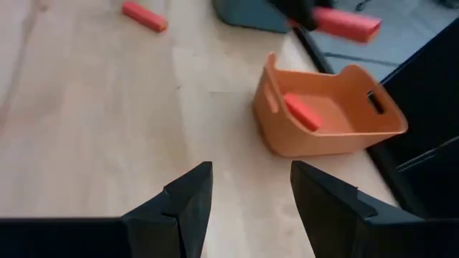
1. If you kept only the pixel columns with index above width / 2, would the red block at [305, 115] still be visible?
yes
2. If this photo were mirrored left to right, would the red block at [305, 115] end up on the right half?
no
